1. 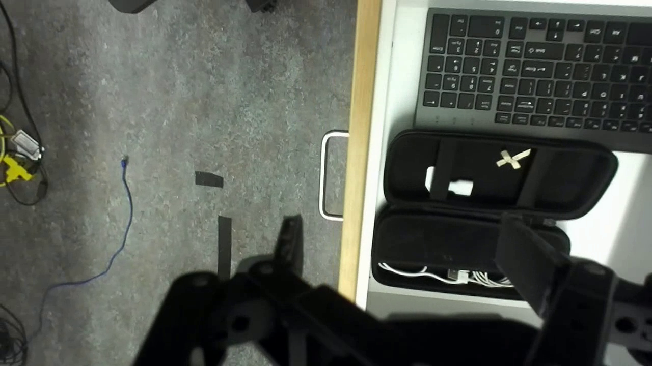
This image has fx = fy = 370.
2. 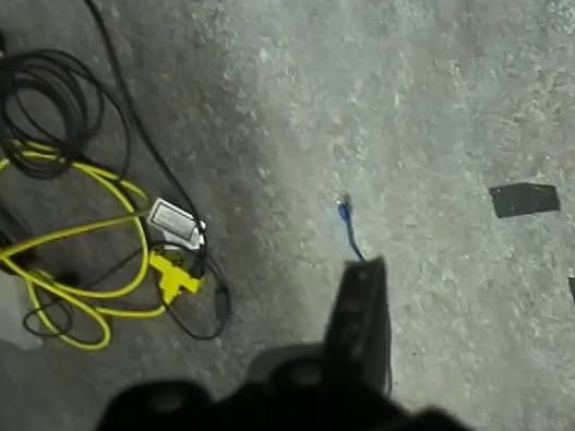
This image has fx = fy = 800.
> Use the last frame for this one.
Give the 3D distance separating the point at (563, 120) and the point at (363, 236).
396 mm
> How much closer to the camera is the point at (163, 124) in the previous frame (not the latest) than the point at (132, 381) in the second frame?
537 mm
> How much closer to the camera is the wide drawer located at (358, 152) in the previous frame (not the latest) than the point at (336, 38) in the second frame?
816 mm
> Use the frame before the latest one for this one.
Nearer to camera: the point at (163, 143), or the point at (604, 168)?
the point at (604, 168)
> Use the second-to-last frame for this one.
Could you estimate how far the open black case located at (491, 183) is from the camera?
429 mm
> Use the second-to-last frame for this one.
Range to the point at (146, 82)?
1185 mm
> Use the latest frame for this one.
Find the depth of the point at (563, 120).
1020 mm
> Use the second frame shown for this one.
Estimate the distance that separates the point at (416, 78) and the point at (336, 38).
132 mm
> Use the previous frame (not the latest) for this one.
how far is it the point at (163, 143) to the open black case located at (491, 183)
1115 mm
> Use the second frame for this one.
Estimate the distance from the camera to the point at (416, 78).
1114 mm
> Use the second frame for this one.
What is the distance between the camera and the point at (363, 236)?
1288 mm
